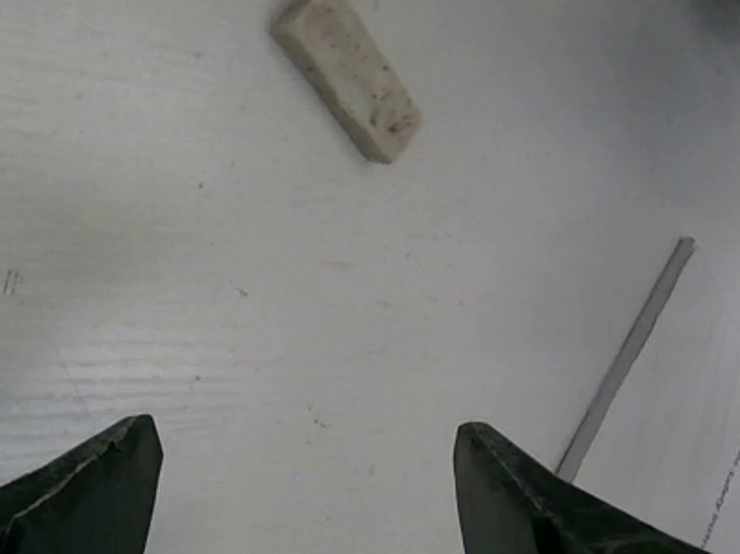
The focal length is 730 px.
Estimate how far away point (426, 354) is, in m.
0.274
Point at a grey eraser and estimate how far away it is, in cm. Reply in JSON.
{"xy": [320, 34], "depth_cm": 20.5}
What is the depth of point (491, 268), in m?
0.285
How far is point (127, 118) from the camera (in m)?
0.189
